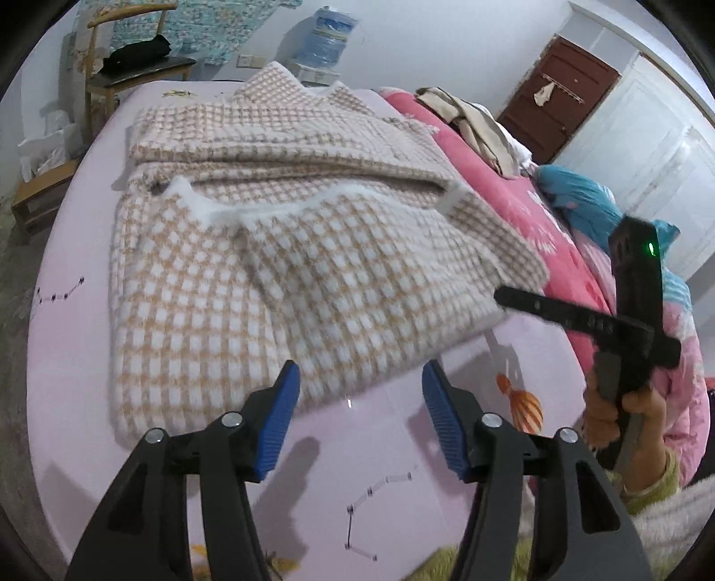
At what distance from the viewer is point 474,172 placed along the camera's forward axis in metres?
0.454

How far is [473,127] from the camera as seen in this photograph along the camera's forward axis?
532mm

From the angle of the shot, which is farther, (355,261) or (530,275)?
(530,275)

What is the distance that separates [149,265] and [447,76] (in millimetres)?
2416

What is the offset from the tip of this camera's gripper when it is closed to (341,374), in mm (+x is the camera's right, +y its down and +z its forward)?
(-9, 7, 21)

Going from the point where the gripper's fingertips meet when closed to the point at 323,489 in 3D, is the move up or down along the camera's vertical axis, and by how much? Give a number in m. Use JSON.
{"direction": "down", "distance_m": 0.078}

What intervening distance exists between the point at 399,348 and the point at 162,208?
187 millimetres

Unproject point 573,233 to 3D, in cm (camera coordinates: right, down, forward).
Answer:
(71.2, -22.1, 67.9)

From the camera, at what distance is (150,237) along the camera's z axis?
13.7 cm

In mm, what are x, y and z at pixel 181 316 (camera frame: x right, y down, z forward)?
(-96, 8, 128)

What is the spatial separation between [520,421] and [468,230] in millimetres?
230

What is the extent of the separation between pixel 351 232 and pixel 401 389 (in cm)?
11.7

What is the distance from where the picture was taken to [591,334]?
0.418 ft

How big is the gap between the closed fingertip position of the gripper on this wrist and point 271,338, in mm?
58

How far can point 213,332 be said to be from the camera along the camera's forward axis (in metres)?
0.133

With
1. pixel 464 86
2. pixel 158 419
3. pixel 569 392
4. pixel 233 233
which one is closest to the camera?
pixel 158 419

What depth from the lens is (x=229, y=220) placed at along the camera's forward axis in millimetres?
178

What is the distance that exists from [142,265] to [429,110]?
70.3 cm

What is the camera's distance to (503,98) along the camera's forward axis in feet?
6.395

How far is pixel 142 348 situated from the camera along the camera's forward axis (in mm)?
105

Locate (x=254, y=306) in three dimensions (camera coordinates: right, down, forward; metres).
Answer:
(-0.064, 0.003, 0.162)

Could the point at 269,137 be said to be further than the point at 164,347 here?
Yes

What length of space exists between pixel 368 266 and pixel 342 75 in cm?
179.1

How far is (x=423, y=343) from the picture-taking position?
0.575ft

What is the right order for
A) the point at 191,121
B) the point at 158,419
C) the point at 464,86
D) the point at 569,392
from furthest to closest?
the point at 464,86
the point at 569,392
the point at 191,121
the point at 158,419

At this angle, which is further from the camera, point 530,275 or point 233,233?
point 530,275

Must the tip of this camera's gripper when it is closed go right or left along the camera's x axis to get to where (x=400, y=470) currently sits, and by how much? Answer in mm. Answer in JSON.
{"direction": "right", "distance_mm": 30}
